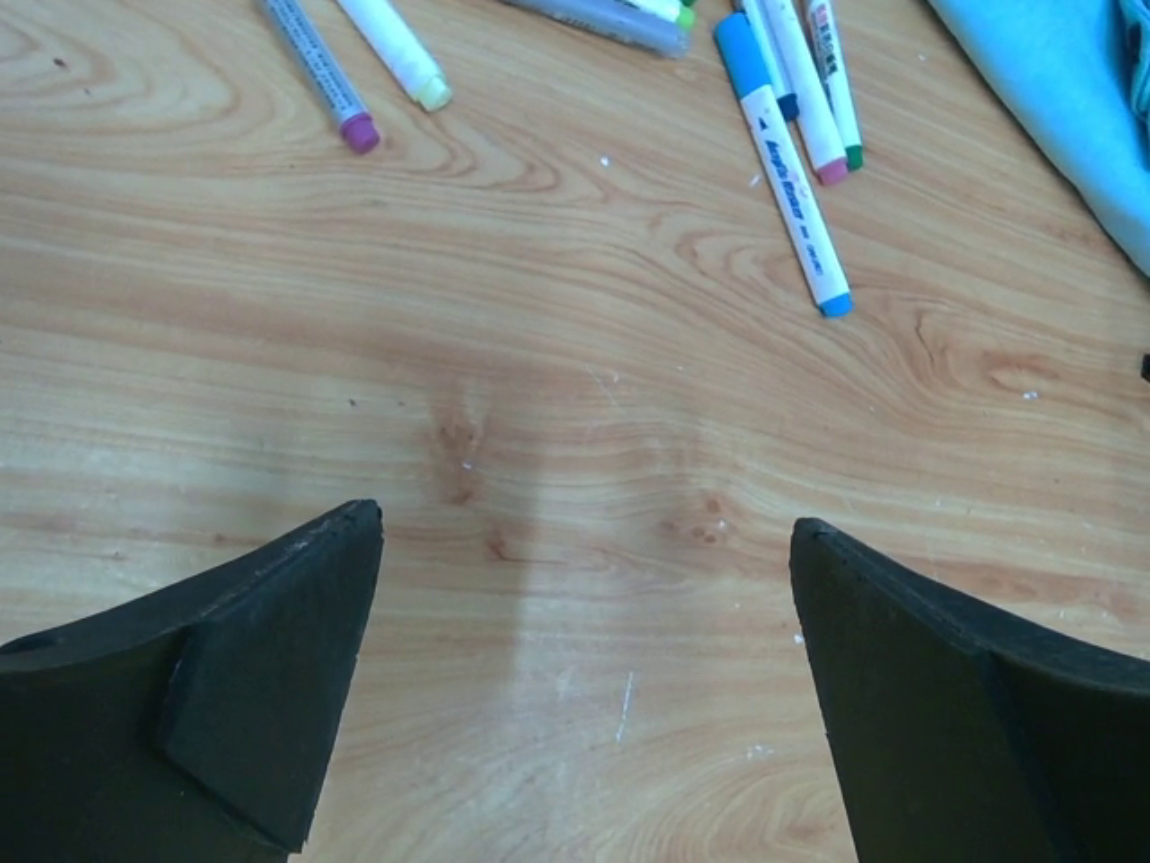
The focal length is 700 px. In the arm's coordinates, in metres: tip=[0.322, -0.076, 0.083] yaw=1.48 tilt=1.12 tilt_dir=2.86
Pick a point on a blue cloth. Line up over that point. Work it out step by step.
Blue cloth: pixel (1064, 62)
Going straight down, the gripper lands at: (495, 542)
Gap right in the image ~ 0.246 m
Gap up in the image ~ 0.228 m
Image right, in the arm's axes = (cos(yaw), sin(yaw)) = (cos(1.48), sin(1.48)) = (0.091, 0.996)
Image up, in the arm's axes = (-sin(yaw), cos(yaw)) = (-0.996, 0.091)
Move = gap right * image right + gap up * image up = 0.246 * (0.091, 0.996) + 0.228 * (-0.996, 0.091) = (-0.205, 0.266) m
New position = tip + move = (0.322, -0.076) + (-0.205, 0.266) = (0.117, 0.190) m
Length of the move = sqrt((-0.205)**2 + 0.266**2) = 0.336 m
Lined up before moving (within 0.02 m)? 0.336 >= 0.02, so no
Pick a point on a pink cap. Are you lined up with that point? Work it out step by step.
Pink cap: pixel (362, 135)
Going straight down, the gripper lands at: (495, 542)
Gap right in the image ~ -0.052 m
Gap up in the image ~ 0.117 m
Image right, in the arm's axes = (cos(yaw), sin(yaw)) = (cos(1.48), sin(1.48)) = (0.091, 0.996)
Image up, in the arm's axes = (-sin(yaw), cos(yaw)) = (-0.996, 0.091)
Move = gap right * image right + gap up * image up = -0.052 * (0.091, 0.996) + 0.117 * (-0.996, 0.091) = (-0.121, -0.041) m
New position = tip + move = (0.322, -0.076) + (-0.121, -0.041) = (0.201, -0.117) m
Length of the move = sqrt((-0.121)**2 + (-0.041)**2) = 0.128 m
Lined up (within 0.02 m)? 0.128 >= 0.02, so no
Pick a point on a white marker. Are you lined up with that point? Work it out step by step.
White marker: pixel (381, 26)
Going straight down, the gripper lands at: (495, 542)
Gap right in the image ~ -0.050 m
Gap up in the image ~ 0.155 m
Image right, in the arm's axes = (cos(yaw), sin(yaw)) = (cos(1.48), sin(1.48)) = (0.091, 0.996)
Image up, in the arm's axes = (-sin(yaw), cos(yaw)) = (-0.996, 0.091)
Move = gap right * image right + gap up * image up = -0.050 * (0.091, 0.996) + 0.155 * (-0.996, 0.091) = (-0.159, -0.036) m
New position = tip + move = (0.322, -0.076) + (-0.159, -0.036) = (0.163, -0.112) m
Length of the move = sqrt((-0.159)**2 + (-0.036)**2) = 0.163 m
Lined up (within 0.02 m)? 0.163 >= 0.02, so no
